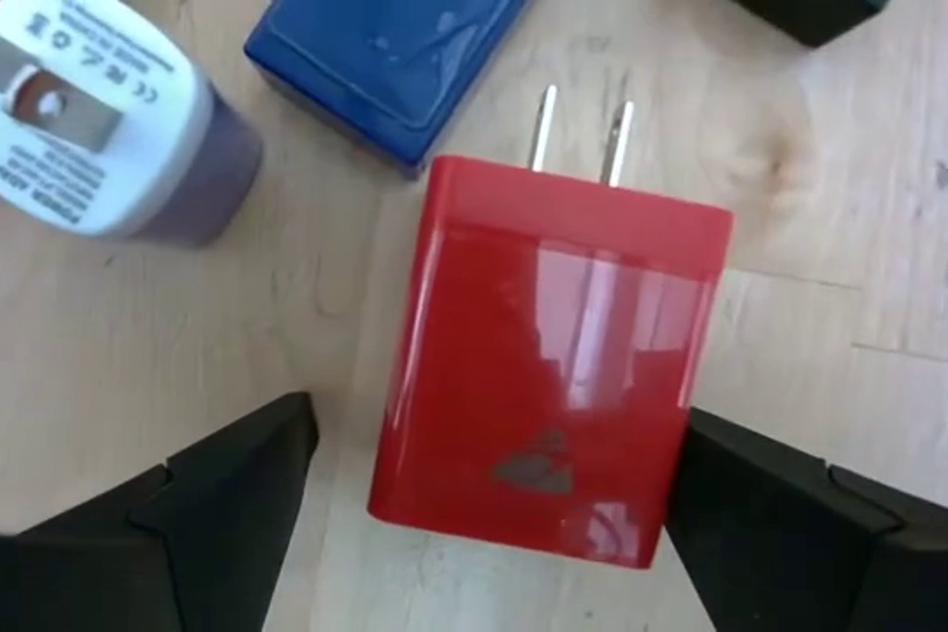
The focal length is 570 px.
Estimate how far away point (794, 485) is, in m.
0.067
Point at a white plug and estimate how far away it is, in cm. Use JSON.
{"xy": [88, 114], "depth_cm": 7.4}
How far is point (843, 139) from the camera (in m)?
0.107
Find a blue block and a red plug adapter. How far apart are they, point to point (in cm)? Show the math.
Blue block: pixel (385, 64), depth ≈ 9.2 cm
Red plug adapter: pixel (555, 351), depth ≈ 8.3 cm
Difference in the image plane ≈ 5.3 cm
Depth difference = 9.2 − 8.3 = 0.9 cm
Total distance = √(difference in the image plane² + depth difference²) = √(5.3² + 0.9²) = 5.4 cm
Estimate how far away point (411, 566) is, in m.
0.115
